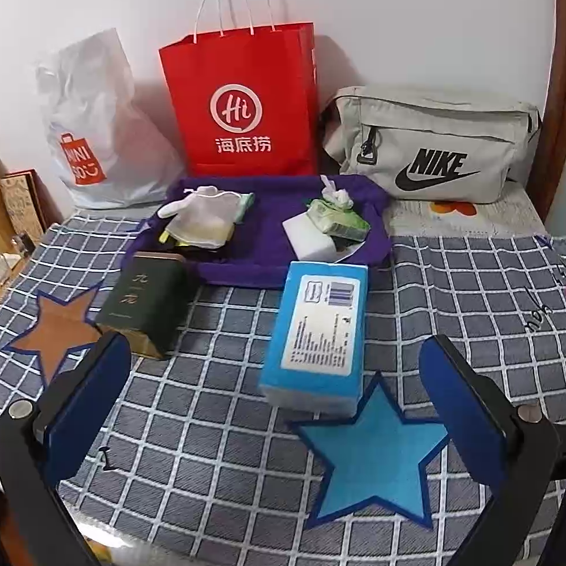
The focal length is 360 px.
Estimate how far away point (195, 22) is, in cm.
55.1
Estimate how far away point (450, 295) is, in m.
0.409
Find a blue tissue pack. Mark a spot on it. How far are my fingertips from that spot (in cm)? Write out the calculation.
Where the fingertips would meet: pixel (278, 333), depth ≈ 12.9 cm
Blue tissue pack: pixel (314, 360), depth ≈ 30.9 cm
Forward = object depth − fingertip depth = 30.9 − 12.9 = 18.0 cm
Right of the fingertips ≈ 3.4 cm
Down from the fingertips ≈ 7.7 cm
Straight-line distance = √(forward² + right² + down²) = √(18.0² + 3.4² + 7.7²) = 19.9 cm
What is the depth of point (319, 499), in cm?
25.4
